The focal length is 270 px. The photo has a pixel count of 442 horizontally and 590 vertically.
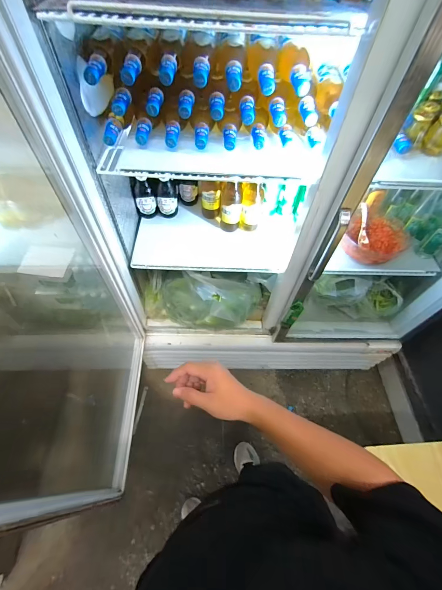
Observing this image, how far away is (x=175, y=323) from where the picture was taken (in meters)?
1.18

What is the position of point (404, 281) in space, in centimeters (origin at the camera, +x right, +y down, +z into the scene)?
(73.7, -5.3, 109.8)

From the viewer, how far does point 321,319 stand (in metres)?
1.26

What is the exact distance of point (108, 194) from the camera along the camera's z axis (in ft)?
2.41

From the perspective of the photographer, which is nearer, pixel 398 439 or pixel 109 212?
pixel 109 212

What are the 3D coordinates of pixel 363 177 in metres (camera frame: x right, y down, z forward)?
(0.274, -0.226, 0.525)

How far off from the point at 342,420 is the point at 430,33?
1481 mm

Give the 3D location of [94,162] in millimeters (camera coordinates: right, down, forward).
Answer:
(-300, -314, 648)

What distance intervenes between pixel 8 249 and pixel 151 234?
2.807ft

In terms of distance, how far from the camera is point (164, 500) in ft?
3.87

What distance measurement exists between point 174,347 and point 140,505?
2.220 ft

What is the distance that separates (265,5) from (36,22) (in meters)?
0.39

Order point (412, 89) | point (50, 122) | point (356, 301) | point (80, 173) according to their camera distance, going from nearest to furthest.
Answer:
1. point (412, 89)
2. point (50, 122)
3. point (80, 173)
4. point (356, 301)

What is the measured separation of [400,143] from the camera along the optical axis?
2.201ft

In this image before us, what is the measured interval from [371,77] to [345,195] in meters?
0.19

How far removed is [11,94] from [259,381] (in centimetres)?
141.5

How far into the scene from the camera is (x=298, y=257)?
786 millimetres

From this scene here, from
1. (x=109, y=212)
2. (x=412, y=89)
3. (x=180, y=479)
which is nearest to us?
(x=412, y=89)

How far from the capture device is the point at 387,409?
54.23 inches

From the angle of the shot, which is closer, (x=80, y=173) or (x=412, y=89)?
(x=412, y=89)

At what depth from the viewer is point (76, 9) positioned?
1.353 ft

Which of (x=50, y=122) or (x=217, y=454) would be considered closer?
(x=50, y=122)

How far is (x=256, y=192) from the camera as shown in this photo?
88.8 centimetres
